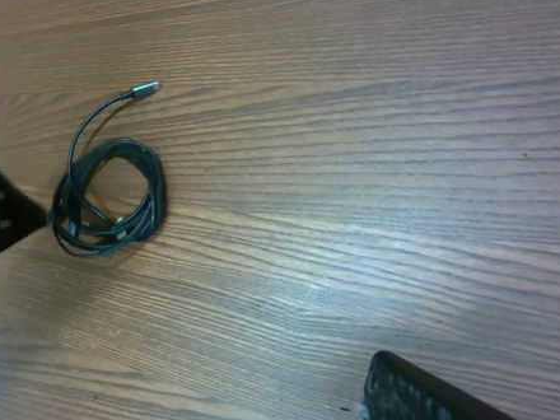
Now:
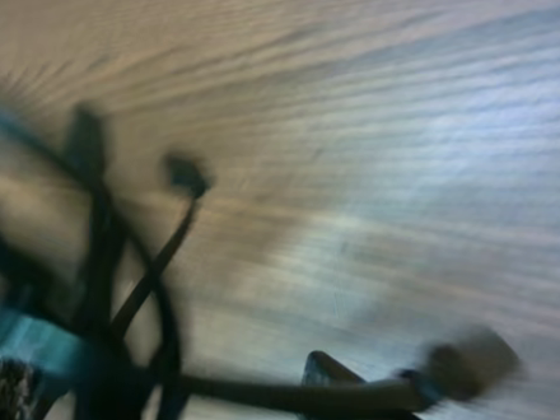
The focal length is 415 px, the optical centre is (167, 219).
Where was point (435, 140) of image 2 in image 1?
[275, 164]
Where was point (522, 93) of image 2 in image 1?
[320, 139]
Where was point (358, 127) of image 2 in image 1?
[231, 154]
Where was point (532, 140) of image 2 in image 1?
[325, 167]
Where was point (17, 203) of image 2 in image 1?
out of view
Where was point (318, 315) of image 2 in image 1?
[197, 283]
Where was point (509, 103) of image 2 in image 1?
[314, 144]
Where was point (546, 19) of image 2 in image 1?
[332, 98]
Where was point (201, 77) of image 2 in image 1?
[134, 113]
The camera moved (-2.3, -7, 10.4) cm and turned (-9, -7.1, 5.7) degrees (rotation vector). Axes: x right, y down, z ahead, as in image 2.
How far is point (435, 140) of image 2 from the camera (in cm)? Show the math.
Same point in image 1: (275, 164)
Lens distortion: small
Corrected for the turn = (275, 164) rotated by (9, 7.1, -5.7) degrees = (327, 78)
Parallax in x = 327 − 435 = -108 px
Pixels from centre = 327 − 167 = 160 px
Depth = (focal length × move right − pixels from centre × move ahead) / parallax = (415 × (-2.3) − 160 × 10.4) / (-108) = (-954.5 − 1664) / (-108) = -2618.5 / (-108) = 24.2 cm
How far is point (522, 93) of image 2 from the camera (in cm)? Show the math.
Same point in image 1: (320, 139)
Lens distortion: small
Corrected for the turn = (320, 139) rotated by (9, 7.1, -5.7) degrees = (378, 42)
Parallax in x = 378 − 522 = -144 px
Pixels from centre = 378 − 167 = 211 px
Depth = (focal length × move right − pixels from centre × move ahead) / parallax = (415 × (-2.3) − 211 × 10.4) / (-144) = (-954.5 − 2194.4) / (-144) = -3148.9 / (-144) = 21.9 cm
